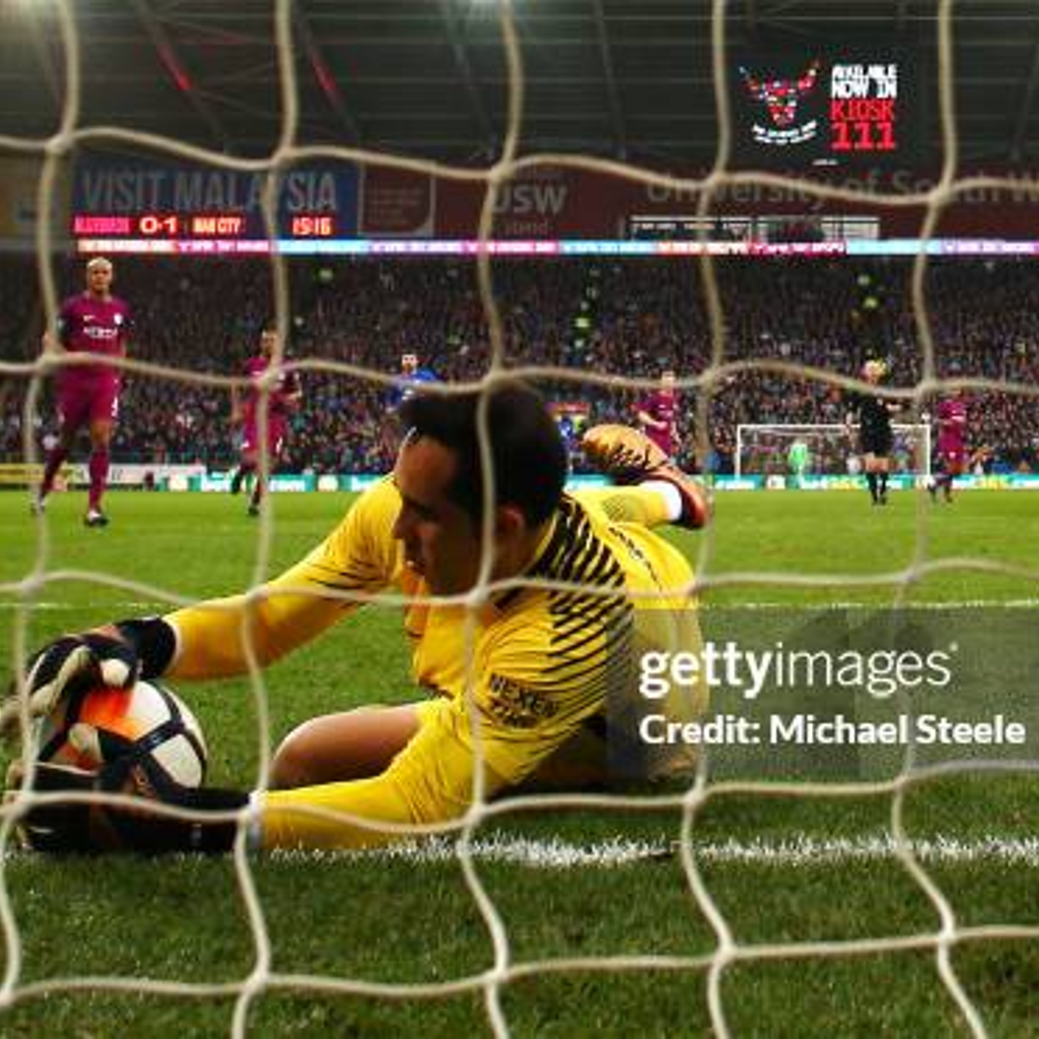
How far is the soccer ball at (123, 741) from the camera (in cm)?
269.9
